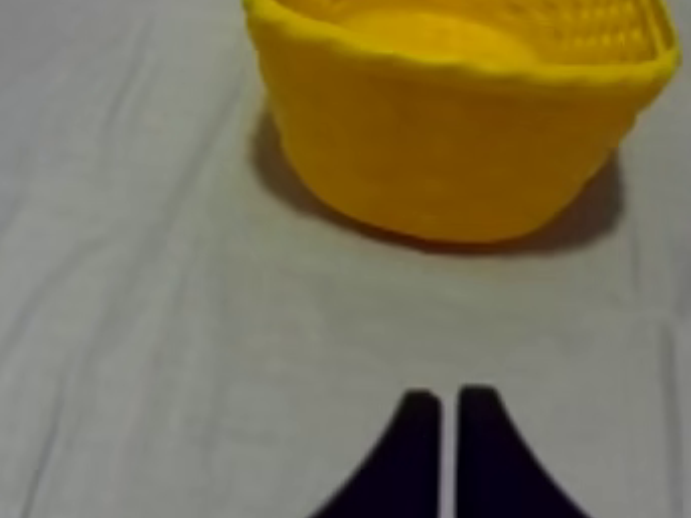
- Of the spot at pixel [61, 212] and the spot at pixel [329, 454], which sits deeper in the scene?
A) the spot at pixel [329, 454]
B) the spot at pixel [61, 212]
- B) the spot at pixel [61, 212]
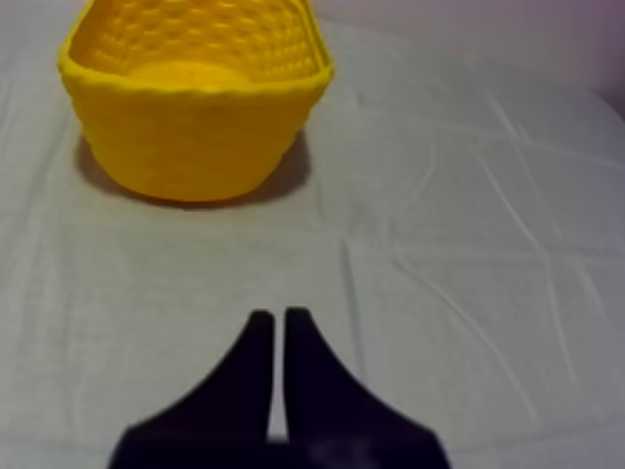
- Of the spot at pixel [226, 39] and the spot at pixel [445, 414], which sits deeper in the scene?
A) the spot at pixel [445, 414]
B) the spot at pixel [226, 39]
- B) the spot at pixel [226, 39]
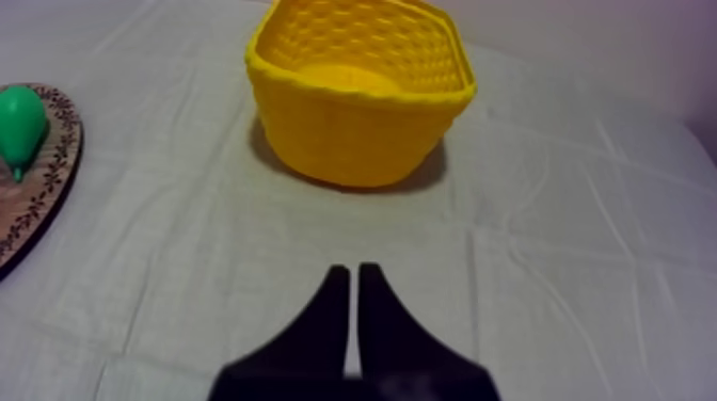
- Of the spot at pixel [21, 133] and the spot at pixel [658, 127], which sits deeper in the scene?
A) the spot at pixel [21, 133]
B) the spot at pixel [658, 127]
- B) the spot at pixel [658, 127]
